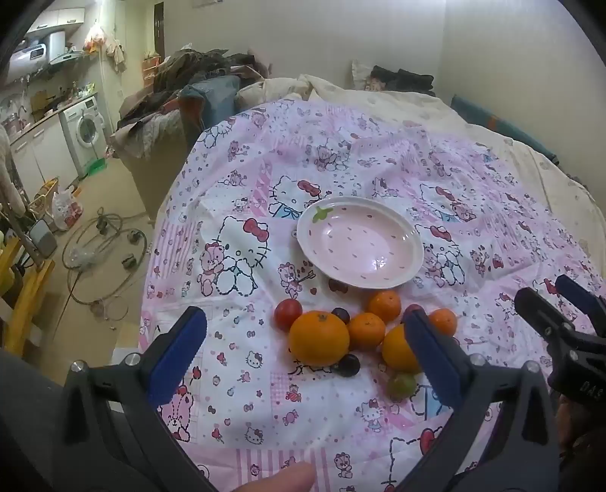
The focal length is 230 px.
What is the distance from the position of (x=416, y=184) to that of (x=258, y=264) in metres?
0.425

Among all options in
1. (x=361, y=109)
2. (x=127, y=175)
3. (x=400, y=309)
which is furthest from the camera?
(x=127, y=175)

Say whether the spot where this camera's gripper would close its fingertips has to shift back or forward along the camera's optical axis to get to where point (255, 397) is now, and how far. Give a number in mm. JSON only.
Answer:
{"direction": "forward", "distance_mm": 51}

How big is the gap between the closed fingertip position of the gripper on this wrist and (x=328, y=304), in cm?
16.3

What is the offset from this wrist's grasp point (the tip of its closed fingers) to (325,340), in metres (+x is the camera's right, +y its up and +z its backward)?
(0.020, -0.058, -0.076)

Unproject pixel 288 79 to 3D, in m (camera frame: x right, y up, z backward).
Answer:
(-0.073, 0.738, -0.866)

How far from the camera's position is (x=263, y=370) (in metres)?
0.207

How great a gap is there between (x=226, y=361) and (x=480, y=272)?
410 mm

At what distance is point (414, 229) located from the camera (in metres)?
0.361

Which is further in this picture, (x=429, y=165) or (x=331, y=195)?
(x=429, y=165)

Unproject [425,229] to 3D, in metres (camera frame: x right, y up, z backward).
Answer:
(0.223, 0.023, -0.391)

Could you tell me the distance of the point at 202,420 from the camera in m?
0.153

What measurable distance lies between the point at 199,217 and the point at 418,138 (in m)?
0.618

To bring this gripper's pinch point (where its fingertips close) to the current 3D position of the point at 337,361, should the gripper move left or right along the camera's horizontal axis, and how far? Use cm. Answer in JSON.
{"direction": "right", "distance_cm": 3.4}

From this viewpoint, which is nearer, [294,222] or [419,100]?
[294,222]

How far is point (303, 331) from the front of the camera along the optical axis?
8.45 inches

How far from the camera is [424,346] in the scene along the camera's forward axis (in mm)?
81

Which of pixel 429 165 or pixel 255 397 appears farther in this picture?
pixel 429 165

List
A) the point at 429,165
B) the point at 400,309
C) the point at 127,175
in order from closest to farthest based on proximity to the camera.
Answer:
the point at 400,309 < the point at 429,165 < the point at 127,175

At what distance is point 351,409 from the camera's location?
0.182 m

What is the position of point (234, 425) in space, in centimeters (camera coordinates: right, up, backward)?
(-6.3, -16.4, -15.5)

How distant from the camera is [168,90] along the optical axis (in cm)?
63.3

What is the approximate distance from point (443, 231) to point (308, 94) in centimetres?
86.2

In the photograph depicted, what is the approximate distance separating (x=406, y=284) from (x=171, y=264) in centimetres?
35.3

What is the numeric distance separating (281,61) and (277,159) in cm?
126.8

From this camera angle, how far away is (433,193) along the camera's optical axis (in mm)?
477

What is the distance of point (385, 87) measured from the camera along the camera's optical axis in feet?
4.070
